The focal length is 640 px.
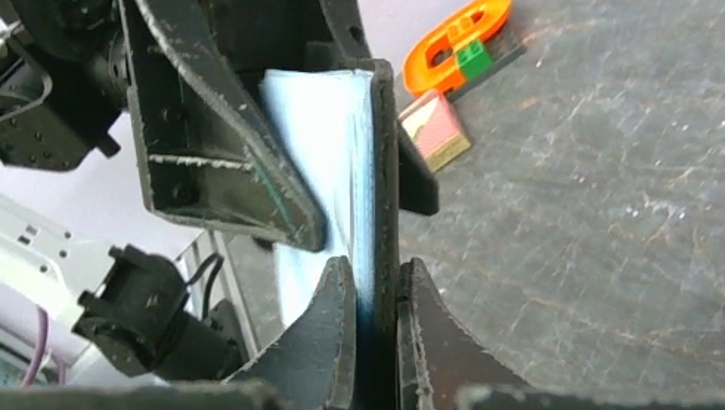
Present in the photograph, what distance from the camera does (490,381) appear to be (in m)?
0.079

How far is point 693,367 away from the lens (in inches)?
12.44

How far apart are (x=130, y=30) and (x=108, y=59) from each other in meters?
0.095

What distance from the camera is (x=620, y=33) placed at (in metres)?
0.545

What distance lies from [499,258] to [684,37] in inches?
9.01

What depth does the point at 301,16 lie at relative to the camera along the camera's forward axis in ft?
0.862

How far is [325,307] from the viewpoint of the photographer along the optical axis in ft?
0.361

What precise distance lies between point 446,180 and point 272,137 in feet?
1.267

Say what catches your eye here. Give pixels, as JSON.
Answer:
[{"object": "holder", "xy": [334, 137]}]

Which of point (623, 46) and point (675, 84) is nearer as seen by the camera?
point (675, 84)

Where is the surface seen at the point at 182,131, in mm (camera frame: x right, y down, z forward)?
(-66, -27, 238)

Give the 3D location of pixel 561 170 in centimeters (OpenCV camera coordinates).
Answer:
(15.3, -2.7, 48.2)

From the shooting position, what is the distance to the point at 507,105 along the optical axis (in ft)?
1.945

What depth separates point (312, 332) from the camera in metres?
0.098

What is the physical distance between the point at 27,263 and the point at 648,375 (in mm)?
441

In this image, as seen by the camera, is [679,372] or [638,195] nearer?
[679,372]

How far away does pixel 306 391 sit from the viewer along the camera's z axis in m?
0.076

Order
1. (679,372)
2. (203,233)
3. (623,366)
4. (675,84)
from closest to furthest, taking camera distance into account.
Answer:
(679,372) < (623,366) < (675,84) < (203,233)
